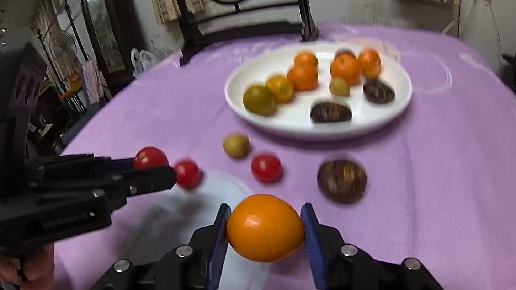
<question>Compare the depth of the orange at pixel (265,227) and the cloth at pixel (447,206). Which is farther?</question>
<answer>That's the cloth.</answer>
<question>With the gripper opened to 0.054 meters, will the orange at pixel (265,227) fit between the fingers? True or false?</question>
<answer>True.</answer>
